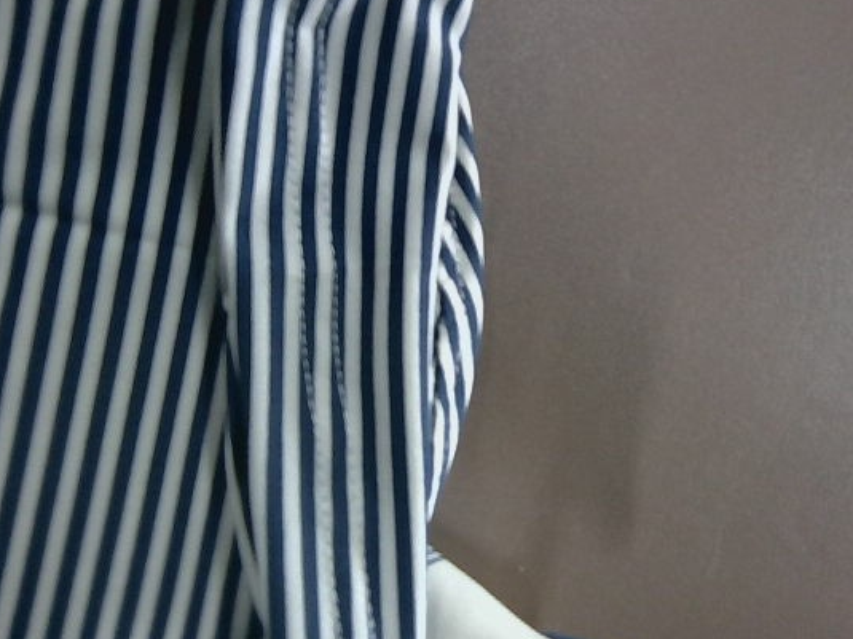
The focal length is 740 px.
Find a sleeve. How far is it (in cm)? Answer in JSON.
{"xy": [351, 241], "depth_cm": 14.6}
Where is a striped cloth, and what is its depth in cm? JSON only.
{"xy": [209, 241], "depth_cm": 14.3}
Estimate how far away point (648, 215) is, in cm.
18.0
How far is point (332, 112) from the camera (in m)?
0.145
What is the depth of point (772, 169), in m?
0.190
